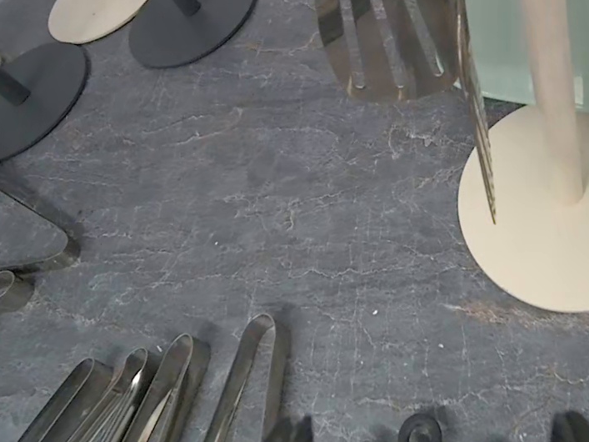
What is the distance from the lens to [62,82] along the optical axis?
2.005 ft

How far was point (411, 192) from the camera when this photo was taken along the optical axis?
0.378 meters

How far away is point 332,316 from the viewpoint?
36.9 centimetres

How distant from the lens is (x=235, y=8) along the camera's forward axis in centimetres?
55.4

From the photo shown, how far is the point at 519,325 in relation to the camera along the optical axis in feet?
1.014

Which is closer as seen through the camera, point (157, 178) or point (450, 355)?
point (450, 355)

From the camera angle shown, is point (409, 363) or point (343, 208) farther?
point (343, 208)

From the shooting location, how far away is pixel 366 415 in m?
0.333

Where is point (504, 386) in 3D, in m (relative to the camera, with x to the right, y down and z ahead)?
(0.115, 0.083, 0.301)

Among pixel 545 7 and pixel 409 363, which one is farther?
pixel 409 363

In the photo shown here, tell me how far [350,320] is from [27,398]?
0.232m

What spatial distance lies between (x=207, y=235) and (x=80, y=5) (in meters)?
0.373

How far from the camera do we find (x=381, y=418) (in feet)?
1.077

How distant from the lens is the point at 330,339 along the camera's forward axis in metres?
0.363

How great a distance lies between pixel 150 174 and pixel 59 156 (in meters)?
0.111

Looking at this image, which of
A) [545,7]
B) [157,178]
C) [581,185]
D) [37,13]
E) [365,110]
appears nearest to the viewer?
[545,7]

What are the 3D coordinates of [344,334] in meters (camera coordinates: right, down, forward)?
(0.034, 0.063, 0.360)

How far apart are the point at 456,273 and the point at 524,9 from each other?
0.574ft

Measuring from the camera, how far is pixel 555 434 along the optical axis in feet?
0.299

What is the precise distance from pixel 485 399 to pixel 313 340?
11.1 centimetres

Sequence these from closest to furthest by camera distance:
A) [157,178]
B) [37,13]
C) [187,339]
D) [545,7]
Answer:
[545,7]
[187,339]
[157,178]
[37,13]

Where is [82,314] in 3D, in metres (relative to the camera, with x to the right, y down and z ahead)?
(-0.143, 0.057, 0.464)

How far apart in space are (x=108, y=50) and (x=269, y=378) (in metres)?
0.397
